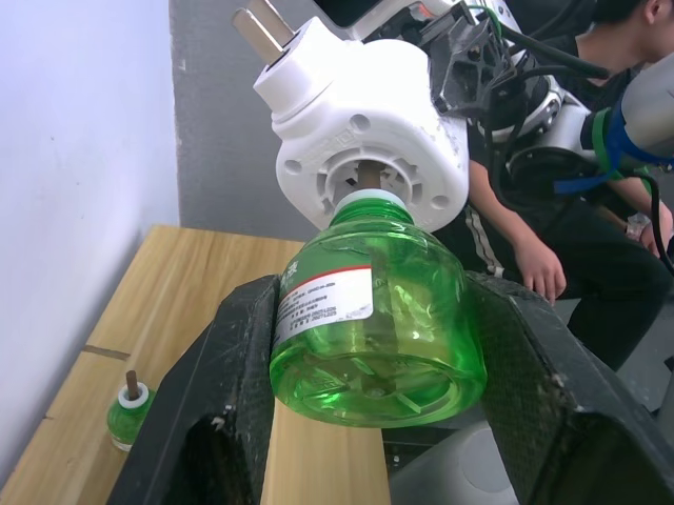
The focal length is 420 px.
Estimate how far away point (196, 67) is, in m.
0.64
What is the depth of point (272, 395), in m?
0.08
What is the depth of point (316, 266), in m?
0.08
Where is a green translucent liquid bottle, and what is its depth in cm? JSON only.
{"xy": [375, 349], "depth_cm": 6.9}
